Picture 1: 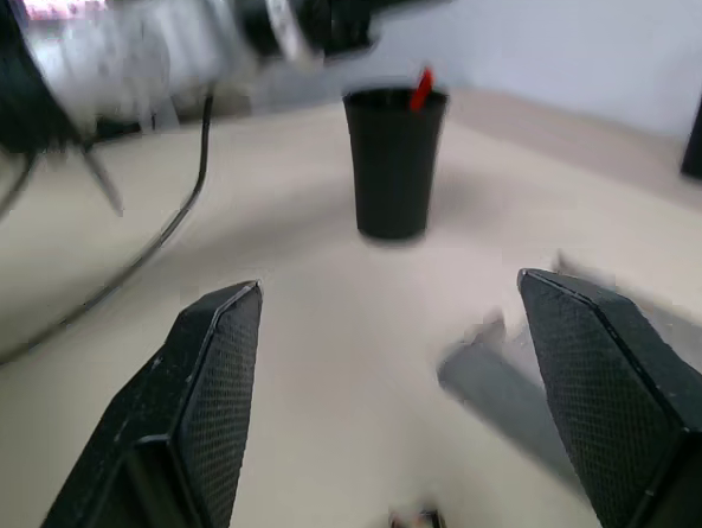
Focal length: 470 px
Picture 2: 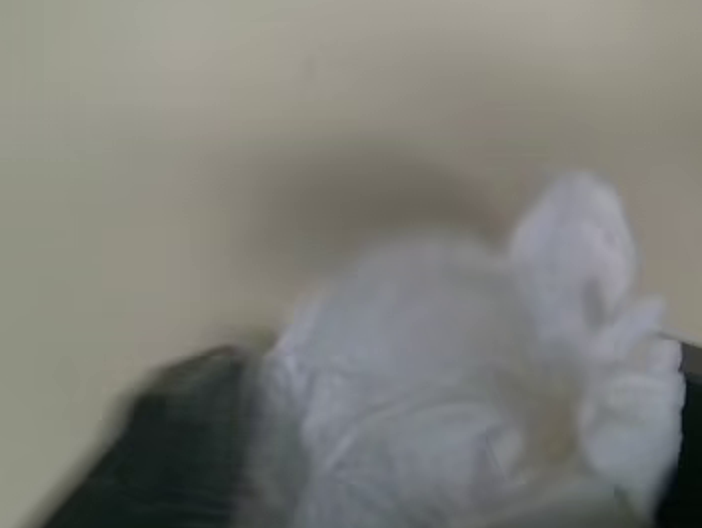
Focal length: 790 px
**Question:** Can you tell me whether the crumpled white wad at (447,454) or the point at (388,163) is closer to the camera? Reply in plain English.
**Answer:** Of the crumpled white wad at (447,454) and the point at (388,163), the shallower in depth is the crumpled white wad at (447,454).

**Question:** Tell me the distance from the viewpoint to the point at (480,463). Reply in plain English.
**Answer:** The camera is separated from the point at (480,463) by 7.6 centimetres.

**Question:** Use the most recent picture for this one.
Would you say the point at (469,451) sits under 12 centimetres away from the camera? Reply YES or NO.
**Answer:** YES.

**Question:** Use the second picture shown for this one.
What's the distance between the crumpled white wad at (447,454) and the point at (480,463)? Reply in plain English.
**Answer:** distance from the crumpled white wad at (447,454) to the point at (480,463) is roughly 0.4 centimetres

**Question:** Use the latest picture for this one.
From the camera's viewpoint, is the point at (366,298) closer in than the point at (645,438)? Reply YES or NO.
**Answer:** NO.

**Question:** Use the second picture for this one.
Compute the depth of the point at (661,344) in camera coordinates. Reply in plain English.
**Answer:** The image puts the point at (661,344) at a depth of 7.6 centimetres.

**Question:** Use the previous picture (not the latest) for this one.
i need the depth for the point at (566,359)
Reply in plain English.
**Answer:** The range from the camera to the point at (566,359) is 8.1 centimetres.

